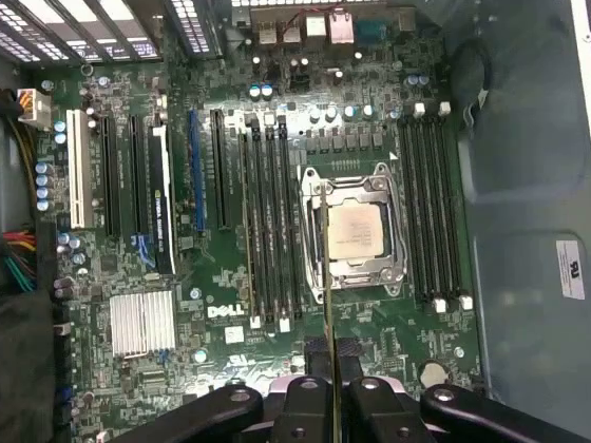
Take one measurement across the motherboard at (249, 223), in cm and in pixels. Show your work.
Real span ≈ 30.6 cm
Opposite edges: (57, 250), (462, 194)
Span in pixels = √((462 - 57)² + (250 - 194)²) = 409 px
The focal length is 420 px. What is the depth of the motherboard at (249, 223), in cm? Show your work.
Distance = focal length · real span / span in pixels = 420 · 30.6 / 409 = 31.4 cm
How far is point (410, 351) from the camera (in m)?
0.317
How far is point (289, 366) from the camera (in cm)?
31.0
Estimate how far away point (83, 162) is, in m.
0.301
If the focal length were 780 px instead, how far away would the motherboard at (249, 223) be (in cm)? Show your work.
Distance = focal length · real span / span in pixels = 780 · 30.6 / 409 = 58.4 cm
